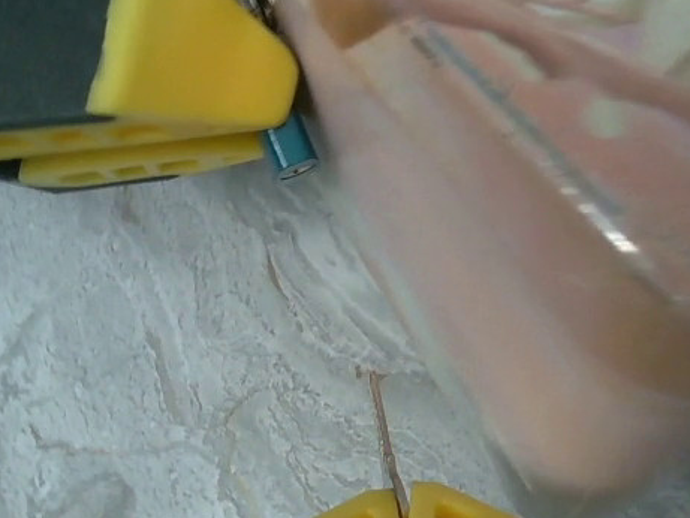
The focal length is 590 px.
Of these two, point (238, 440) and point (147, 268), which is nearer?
point (238, 440)

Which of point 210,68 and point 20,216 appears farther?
point 20,216

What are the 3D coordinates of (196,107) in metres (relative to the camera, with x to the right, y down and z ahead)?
(-0.026, -0.027, 0.108)

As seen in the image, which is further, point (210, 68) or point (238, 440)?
point (238, 440)

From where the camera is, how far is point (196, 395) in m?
0.220

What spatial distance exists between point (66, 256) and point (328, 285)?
0.457 feet

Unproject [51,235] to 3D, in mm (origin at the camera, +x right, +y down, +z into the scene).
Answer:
(-141, -11, 296)

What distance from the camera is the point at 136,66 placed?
98 millimetres

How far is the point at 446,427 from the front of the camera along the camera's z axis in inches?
7.00

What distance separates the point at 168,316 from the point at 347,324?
0.080m

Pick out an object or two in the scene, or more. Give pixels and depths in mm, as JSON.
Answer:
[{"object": "key", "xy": [383, 439], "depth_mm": 184}, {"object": "padlock", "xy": [292, 141], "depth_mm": 134}]

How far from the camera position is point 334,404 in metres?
0.196

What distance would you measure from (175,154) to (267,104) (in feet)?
0.097

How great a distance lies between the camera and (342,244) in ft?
0.744

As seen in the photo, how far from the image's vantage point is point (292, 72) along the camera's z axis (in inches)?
5.02

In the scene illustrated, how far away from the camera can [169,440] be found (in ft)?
0.704

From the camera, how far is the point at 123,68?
0.316 feet

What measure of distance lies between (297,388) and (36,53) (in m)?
0.139
